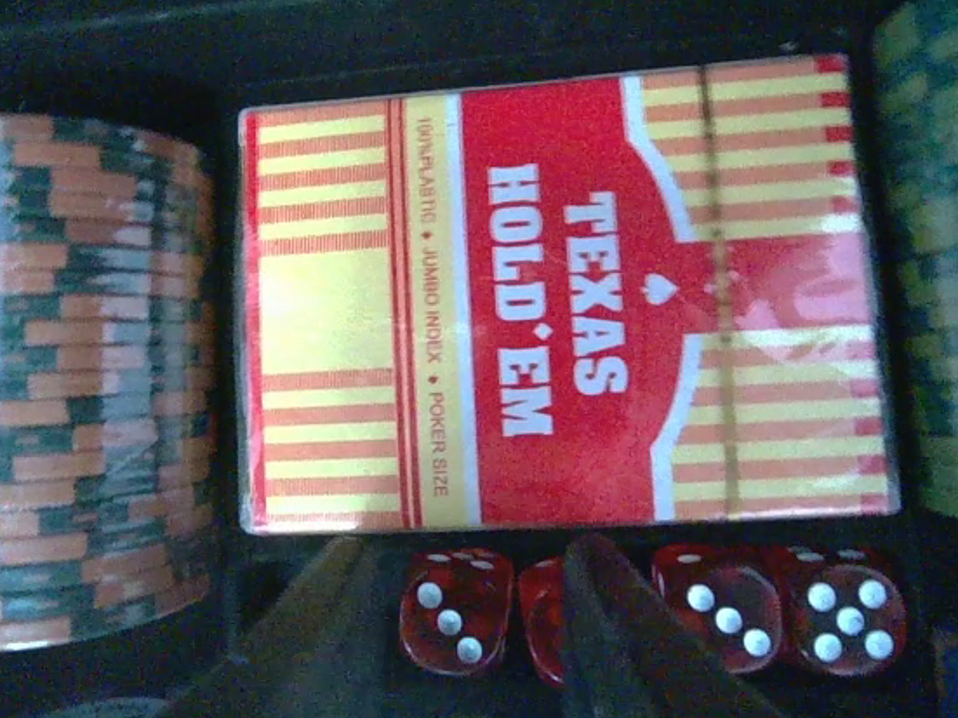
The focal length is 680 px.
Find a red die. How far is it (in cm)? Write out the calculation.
Pixel: (454, 609)
Opposite edges: (456, 551), (456, 675)
Size in the image = 675 − 551 = 124 px
Real size ≈ 1.8 cm
Depth = focal length × real size / size in the image = 680 × 1.8 / 124 = 9.9 cm
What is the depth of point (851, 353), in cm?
9.3
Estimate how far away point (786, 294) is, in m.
0.094
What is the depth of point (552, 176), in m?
0.099
